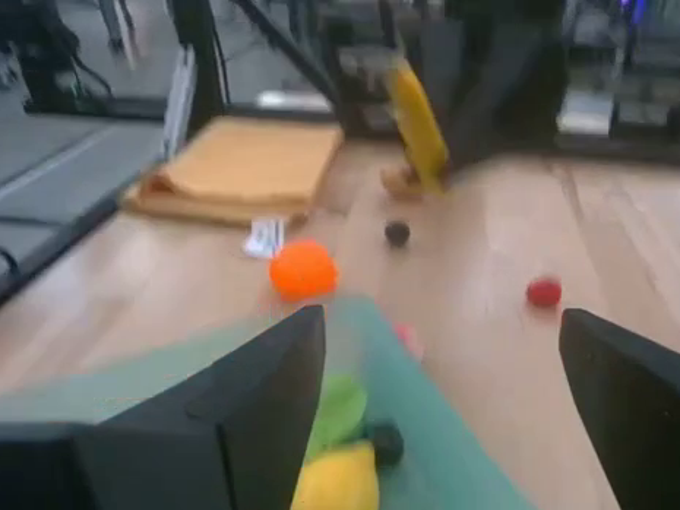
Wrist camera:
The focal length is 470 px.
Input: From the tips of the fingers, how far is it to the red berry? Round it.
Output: Roughly 29 cm
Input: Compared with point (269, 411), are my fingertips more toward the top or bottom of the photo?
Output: Top
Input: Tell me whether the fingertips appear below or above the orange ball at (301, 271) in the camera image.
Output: Below
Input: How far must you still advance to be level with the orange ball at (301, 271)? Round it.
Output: Roughly 24 cm
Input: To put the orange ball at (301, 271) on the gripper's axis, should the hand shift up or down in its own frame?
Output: Down
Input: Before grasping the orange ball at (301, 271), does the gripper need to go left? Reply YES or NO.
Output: YES
